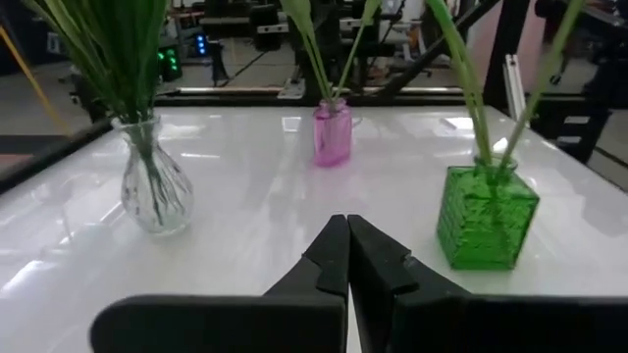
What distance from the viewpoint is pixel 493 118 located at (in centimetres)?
59.0

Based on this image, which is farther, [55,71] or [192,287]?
[55,71]

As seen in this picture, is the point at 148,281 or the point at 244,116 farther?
the point at 244,116

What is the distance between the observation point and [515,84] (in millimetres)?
589

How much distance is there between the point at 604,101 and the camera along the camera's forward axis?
630mm

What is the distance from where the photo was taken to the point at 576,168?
415 mm

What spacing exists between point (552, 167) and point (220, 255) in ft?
1.41

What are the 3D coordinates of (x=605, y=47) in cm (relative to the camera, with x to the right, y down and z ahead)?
(57.6, -26.3, 62.8)

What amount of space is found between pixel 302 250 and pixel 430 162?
248 mm

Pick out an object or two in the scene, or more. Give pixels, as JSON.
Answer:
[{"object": "clear vase", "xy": [153, 186]}]

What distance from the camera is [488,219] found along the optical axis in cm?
23.7

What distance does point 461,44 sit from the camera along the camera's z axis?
213 millimetres

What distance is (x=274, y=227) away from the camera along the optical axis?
0.32 meters

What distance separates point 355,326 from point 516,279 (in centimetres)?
14.1

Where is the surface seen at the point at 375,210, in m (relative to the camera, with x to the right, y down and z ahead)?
(0.064, 0.034, 0.349)

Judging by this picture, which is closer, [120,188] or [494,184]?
[494,184]

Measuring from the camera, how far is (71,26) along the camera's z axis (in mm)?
205

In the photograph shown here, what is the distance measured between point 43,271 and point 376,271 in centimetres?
33.1
